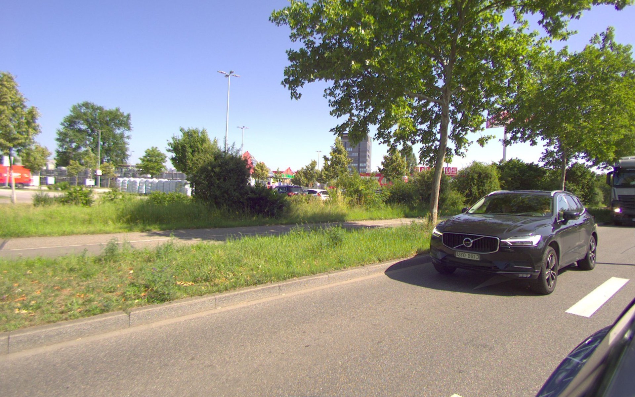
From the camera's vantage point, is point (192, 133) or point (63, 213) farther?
point (192, 133)

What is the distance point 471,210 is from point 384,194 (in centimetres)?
1600

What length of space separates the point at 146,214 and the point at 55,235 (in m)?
3.09

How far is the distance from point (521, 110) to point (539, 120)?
1324 millimetres

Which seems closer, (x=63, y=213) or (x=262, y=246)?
(x=262, y=246)

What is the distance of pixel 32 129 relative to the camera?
16.7 metres

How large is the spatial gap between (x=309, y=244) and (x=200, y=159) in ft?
29.9

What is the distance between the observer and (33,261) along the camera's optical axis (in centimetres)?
597

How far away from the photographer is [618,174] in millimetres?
18705

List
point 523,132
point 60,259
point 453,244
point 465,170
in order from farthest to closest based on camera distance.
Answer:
point 465,170
point 523,132
point 60,259
point 453,244

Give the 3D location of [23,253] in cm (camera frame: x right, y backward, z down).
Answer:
(-623, -706, 123)

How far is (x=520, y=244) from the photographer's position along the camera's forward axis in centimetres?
493

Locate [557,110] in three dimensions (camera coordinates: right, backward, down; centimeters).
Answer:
(1405, -1889, -465)

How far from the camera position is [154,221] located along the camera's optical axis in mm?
12326

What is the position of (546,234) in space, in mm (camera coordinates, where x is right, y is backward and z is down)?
(3626, -5107, 594)

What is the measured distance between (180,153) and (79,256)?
28615mm

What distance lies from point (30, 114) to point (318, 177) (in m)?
43.9

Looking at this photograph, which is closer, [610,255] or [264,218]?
[610,255]

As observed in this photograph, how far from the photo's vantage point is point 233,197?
48.8 feet

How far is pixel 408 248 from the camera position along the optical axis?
291 inches

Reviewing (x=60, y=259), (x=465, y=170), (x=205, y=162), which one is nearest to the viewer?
(x=60, y=259)

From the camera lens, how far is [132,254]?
268 inches

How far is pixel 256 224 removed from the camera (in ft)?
44.8
